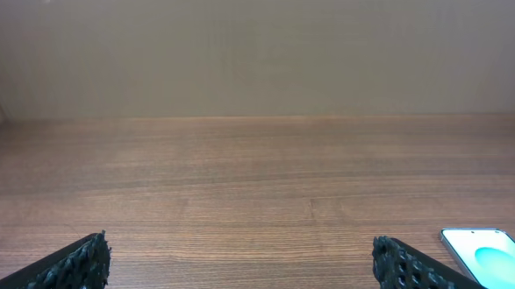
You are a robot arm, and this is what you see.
[request] What lateral offset separates the phone @ (489, 255) from the gripper's fingertips in centimetres?
[reply] right: 24.9
[request] Would the jaws have to travel up or down in the wrist-cam image to be aimed directly at the phone @ (489, 255)?
[reply] down
[request] How far in front of the end effector tip, along its axis, is the phone @ (489, 255) in centimetres?
[reply] 14.2
